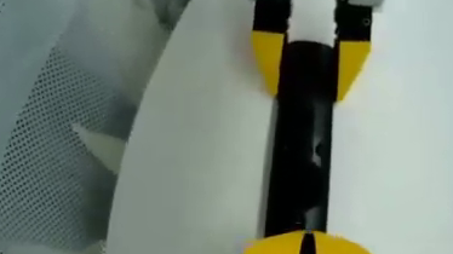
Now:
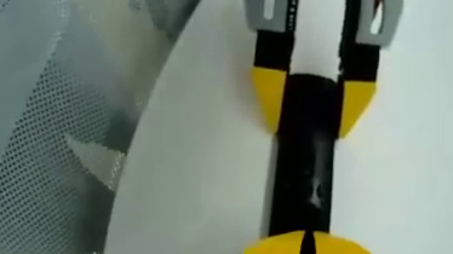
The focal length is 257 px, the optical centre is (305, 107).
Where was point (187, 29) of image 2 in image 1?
[188, 8]
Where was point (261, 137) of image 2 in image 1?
[261, 101]
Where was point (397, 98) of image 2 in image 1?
[395, 64]
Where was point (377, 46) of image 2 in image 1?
[369, 7]
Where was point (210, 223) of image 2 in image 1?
[212, 187]
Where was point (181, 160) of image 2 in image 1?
[184, 128]
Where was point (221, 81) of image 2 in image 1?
[222, 53]
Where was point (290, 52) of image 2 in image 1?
[287, 18]
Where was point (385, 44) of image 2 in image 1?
[377, 4]
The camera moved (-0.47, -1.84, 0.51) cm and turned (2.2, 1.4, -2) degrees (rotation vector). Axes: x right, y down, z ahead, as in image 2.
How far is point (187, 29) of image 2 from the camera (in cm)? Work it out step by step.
Match in image 1: (188, 8)
Lens distortion: too large to triangulate
Depth by eye ≈ 20.9 cm
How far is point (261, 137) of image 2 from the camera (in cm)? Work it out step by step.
Match in image 1: (261, 101)
Lens distortion: small
With the camera's turn undone = (261, 101) rotated by (-2.2, -1.4, 2) degrees = (255, 109)
Parallax in y = 109 - 137 = -28 px
Pixels from centre = 109 - 107 = 2 px
Depth = (focal length × move down - pixels from centre × move ahead) / parallax = (257 × (-1.84) - 2 × 0.51) / (-28) = (-472.88 - 1.02) / (-28) = -473.9 / (-28) = 16.9 cm
